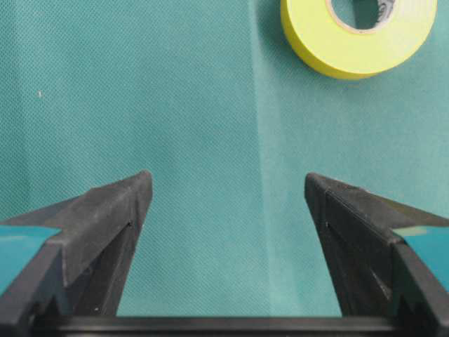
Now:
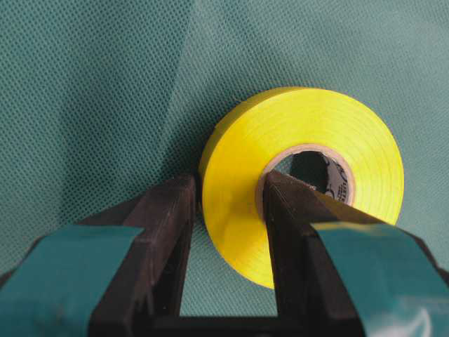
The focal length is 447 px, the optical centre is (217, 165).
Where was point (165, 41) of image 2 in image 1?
out of view
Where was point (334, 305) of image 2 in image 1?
on the gripper
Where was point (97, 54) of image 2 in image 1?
out of view
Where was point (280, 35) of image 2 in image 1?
out of view
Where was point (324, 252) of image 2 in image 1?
on the gripper
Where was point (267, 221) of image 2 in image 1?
on the gripper
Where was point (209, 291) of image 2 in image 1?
[320, 109]
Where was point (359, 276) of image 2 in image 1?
on the gripper
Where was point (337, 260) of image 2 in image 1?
on the gripper
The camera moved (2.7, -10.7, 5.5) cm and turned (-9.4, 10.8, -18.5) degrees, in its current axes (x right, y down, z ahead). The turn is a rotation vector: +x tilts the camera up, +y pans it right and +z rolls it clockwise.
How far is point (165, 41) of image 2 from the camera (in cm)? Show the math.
In image 1: out of view, so can't triangulate
Depth by eye ≈ 15.5 cm
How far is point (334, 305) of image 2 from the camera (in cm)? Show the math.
In image 1: it moves with the camera, so can't triangulate
Depth by eye ≈ 7.5 cm
